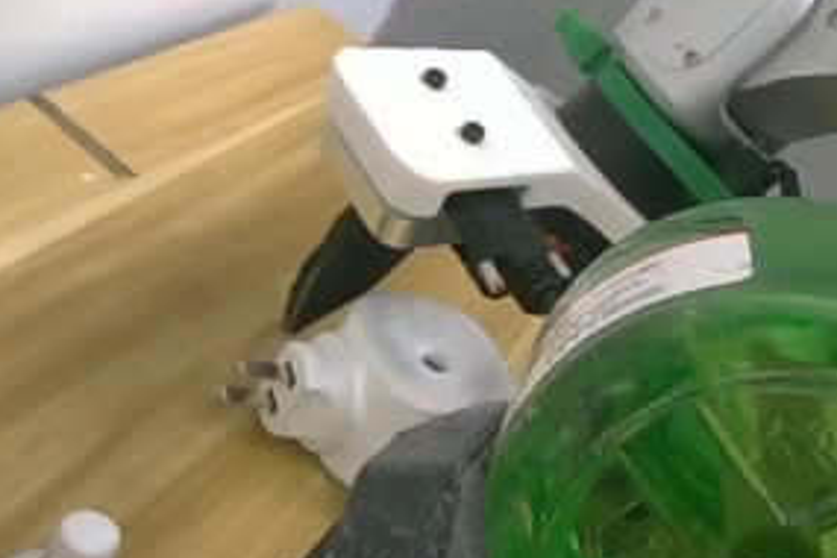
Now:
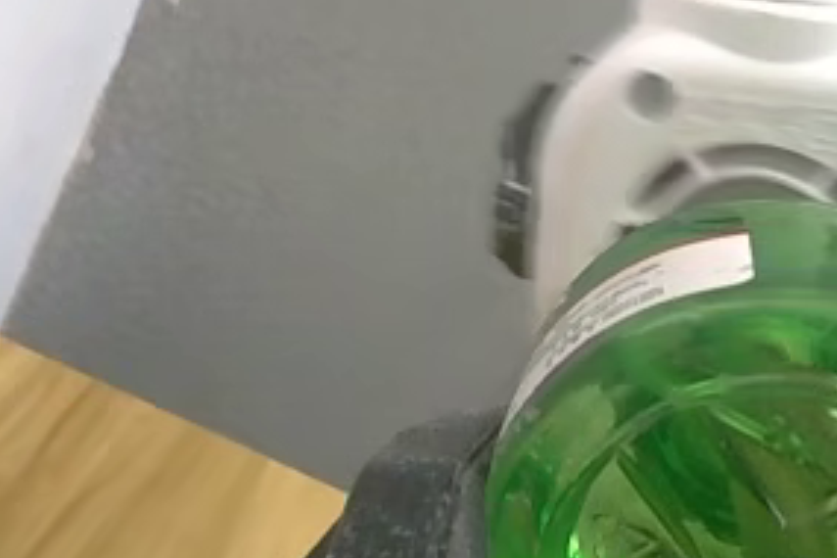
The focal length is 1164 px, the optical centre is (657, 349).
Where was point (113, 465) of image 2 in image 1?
hidden
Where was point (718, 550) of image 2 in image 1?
moved
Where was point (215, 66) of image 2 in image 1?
out of view
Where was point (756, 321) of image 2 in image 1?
moved
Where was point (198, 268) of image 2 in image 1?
[546, 38]
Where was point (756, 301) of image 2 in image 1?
moved
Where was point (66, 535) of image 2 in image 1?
hidden
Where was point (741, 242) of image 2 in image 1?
on the gripper
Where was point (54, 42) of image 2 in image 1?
out of view
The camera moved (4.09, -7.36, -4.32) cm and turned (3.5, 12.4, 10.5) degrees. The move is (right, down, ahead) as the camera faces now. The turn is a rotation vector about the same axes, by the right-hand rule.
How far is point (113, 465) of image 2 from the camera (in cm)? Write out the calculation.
Match in image 1: hidden, so can't triangulate
Estimated depth ≈ 55.3 cm
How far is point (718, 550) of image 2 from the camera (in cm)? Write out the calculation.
Match in image 1: it moved, so can't triangulate
Estimated depth ≈ 8.7 cm
